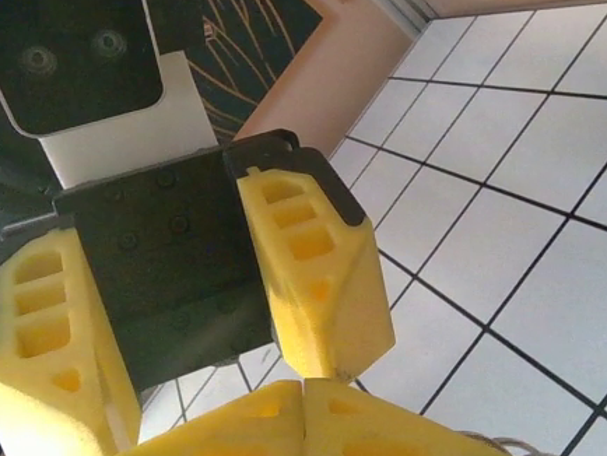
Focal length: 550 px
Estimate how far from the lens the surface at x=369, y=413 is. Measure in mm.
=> I'd estimate 78mm.
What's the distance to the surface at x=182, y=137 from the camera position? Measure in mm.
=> Close to 170mm.
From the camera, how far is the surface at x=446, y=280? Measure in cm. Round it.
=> Roughly 46cm from the viewpoint.
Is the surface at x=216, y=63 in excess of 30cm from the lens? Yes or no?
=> Yes
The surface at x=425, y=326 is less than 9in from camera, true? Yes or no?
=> No
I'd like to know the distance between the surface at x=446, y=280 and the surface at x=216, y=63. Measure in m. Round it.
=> Somewhere around 0.45m.
